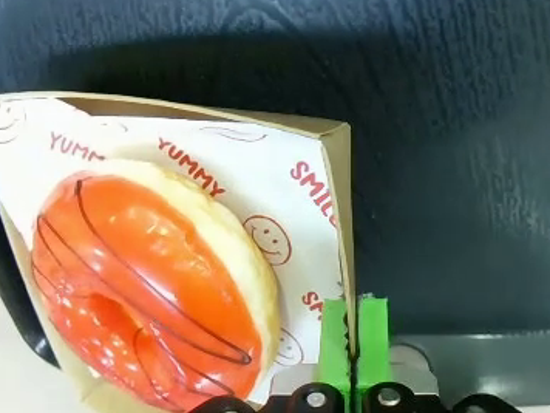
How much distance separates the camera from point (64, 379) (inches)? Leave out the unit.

12.2

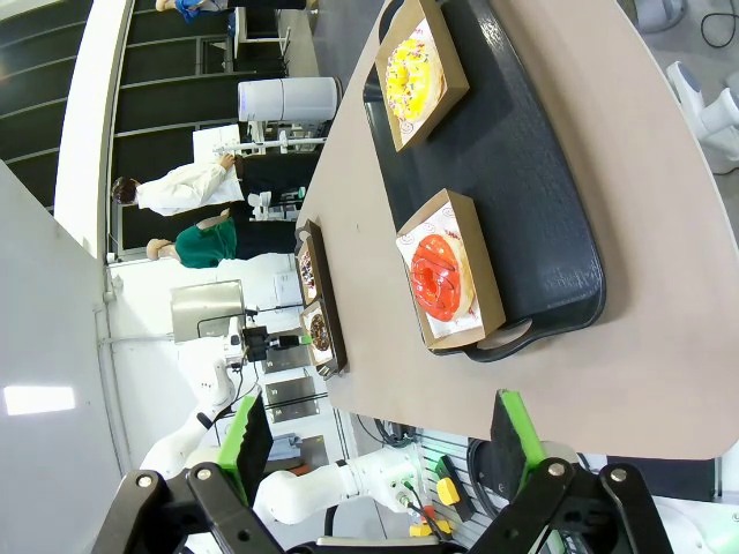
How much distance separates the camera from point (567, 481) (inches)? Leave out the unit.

3.2

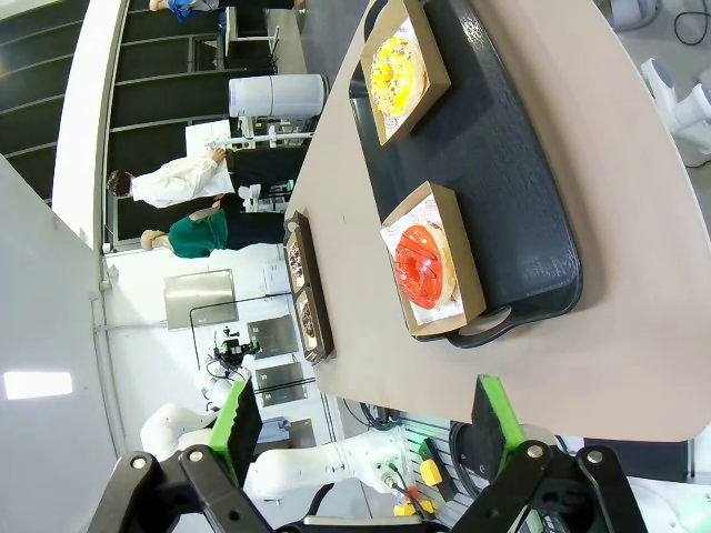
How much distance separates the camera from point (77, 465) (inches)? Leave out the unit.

94.5

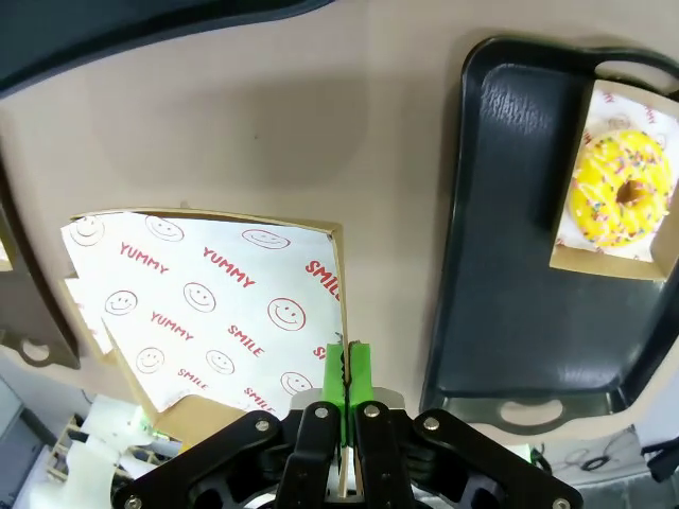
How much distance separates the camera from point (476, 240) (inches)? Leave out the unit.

11.7

